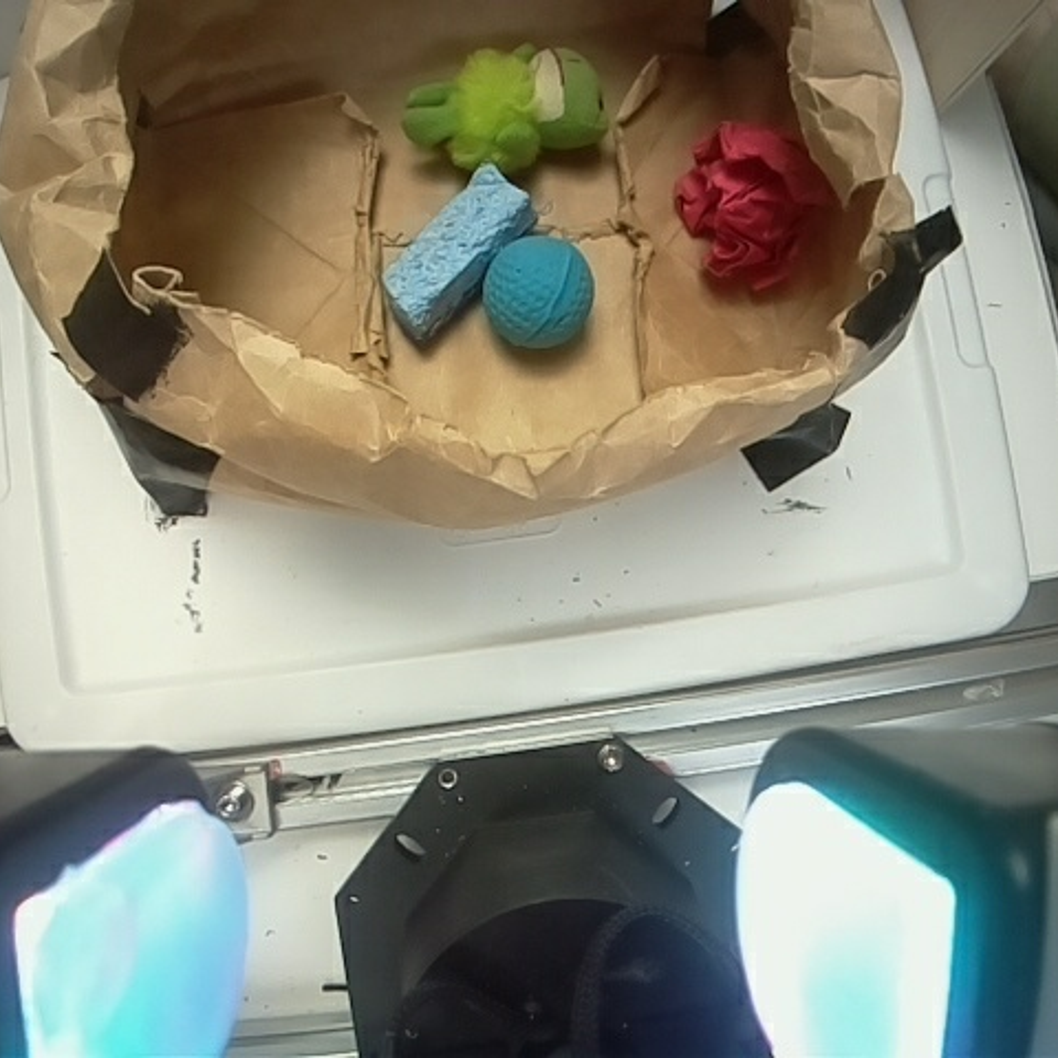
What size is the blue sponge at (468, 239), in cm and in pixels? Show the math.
True span ≈ 6.4 cm
Endpoints: (397, 318), (516, 188)
Apparent span = √((516 - 397)² + (318 - 188)²) = 176 px
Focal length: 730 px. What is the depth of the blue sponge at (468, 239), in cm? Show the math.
Depth = focal length × true span / apparent span = 730 × 6.4 / 176 = 26.5 cm
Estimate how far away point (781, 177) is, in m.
0.23
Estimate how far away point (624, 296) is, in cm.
27.8
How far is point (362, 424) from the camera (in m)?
0.16
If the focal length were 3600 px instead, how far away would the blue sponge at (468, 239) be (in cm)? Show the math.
Depth = focal length × true span / apparent span = 3600 × 6.4 / 176 = 130.9 cm
